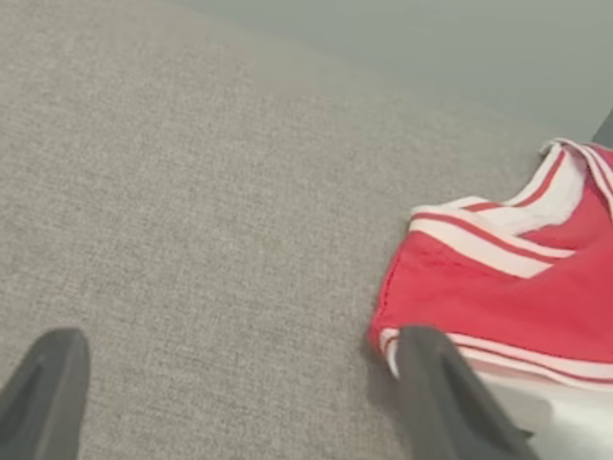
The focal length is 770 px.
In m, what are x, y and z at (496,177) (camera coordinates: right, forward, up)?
(0.083, 0.349, 0.022)

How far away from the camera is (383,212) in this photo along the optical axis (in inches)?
11.32

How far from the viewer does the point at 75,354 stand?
9.7 cm

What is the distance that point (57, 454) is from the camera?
3.31 inches

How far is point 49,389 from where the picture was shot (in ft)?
0.291

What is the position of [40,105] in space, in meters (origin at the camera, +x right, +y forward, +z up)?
(-0.094, 0.274, 0.044)

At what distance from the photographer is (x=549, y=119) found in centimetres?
75.6

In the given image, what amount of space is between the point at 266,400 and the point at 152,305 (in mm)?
42

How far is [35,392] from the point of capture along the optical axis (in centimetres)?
8.9

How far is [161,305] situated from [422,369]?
0.426ft

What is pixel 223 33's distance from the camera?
0.402 m

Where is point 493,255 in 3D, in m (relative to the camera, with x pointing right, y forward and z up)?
(0.063, 0.267, -0.009)

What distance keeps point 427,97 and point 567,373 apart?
23.6 centimetres

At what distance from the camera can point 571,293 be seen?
0.245 meters

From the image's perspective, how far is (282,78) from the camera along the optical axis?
370 millimetres

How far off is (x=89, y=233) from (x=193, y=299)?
3.8cm
